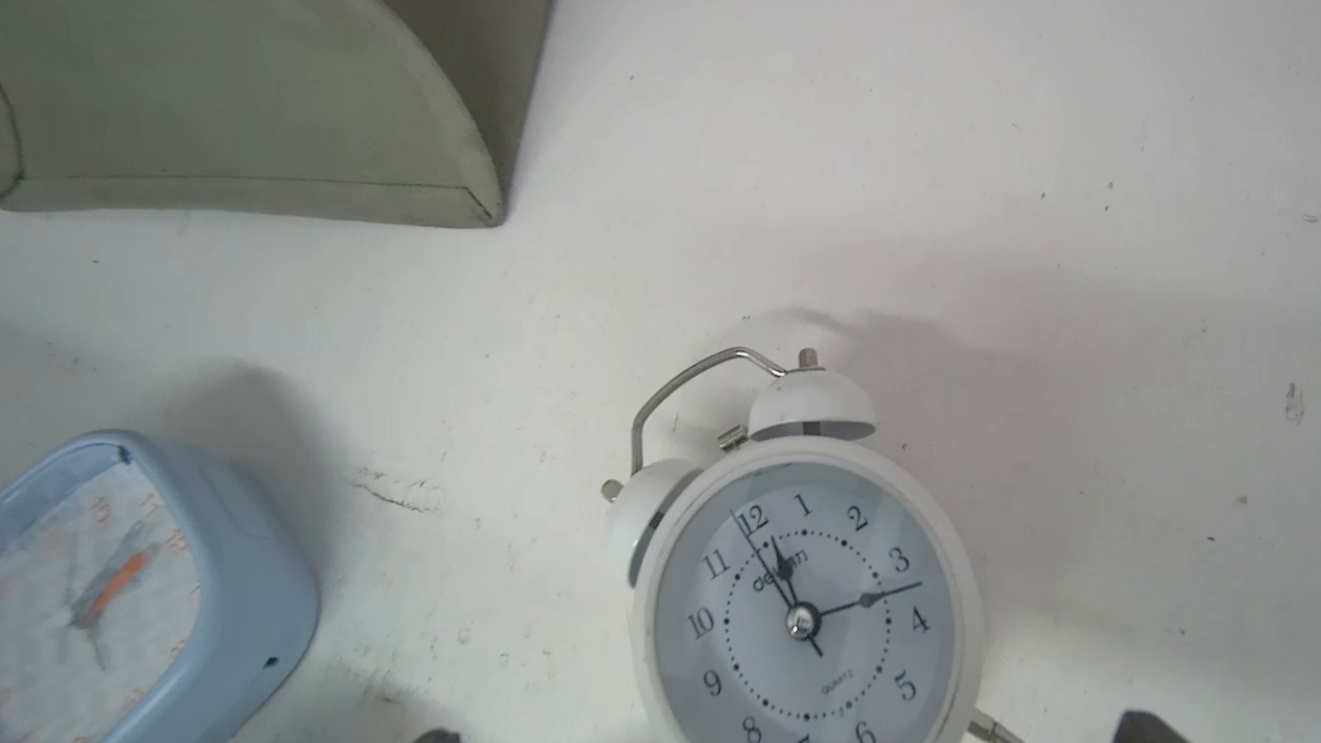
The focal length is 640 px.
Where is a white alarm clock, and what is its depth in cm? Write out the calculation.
Location: (791, 554)
Endpoints: (647, 712), (945, 514)
Size in pixels = sqrt((945 - 647)^2 + (712 - 514)^2) = 358 px
Actual size: about 7.2 cm
Distance = focal length * actual size / size in pixels = 640 * 7.2 / 358 = 12.9 cm
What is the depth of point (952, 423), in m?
0.198
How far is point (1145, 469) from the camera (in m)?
0.186
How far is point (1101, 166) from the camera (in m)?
0.213
